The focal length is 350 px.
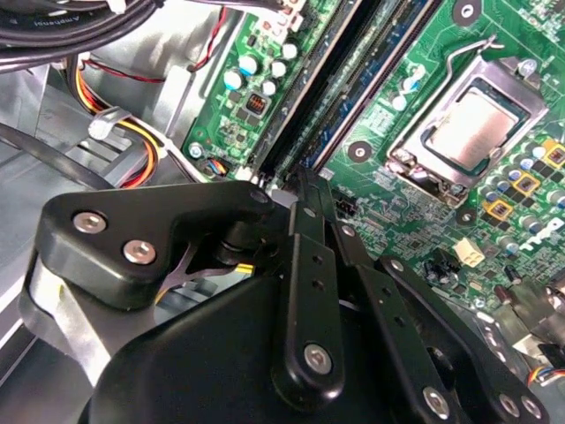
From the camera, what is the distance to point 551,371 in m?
0.195

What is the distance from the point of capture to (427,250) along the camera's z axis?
0.695ft

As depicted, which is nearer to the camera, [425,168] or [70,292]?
[70,292]

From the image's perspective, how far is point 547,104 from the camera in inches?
6.47

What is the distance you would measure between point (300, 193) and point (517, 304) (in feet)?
0.558

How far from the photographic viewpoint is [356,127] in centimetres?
17.4

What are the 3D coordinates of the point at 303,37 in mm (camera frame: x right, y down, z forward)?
(9, -72, 147)

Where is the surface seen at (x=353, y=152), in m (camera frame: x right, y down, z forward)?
(0.037, -0.029, 0.181)

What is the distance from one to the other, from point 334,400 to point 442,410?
0.067ft

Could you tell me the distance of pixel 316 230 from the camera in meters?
0.117

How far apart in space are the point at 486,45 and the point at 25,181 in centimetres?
19.0

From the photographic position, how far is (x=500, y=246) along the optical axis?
0.673 feet

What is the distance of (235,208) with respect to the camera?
10.7cm

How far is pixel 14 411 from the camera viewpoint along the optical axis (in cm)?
15.0

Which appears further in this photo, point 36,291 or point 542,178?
point 542,178

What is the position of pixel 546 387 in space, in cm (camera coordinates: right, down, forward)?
(15.2, 10.2, 19.9)

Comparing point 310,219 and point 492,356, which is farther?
point 310,219

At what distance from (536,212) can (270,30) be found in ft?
0.574

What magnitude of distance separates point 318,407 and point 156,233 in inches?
1.98

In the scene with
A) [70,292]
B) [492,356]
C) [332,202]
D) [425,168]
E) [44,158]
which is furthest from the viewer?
[425,168]

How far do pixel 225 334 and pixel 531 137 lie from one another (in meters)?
0.178

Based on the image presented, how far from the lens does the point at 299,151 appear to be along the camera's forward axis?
18.1cm

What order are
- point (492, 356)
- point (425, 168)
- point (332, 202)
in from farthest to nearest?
1. point (425, 168)
2. point (332, 202)
3. point (492, 356)
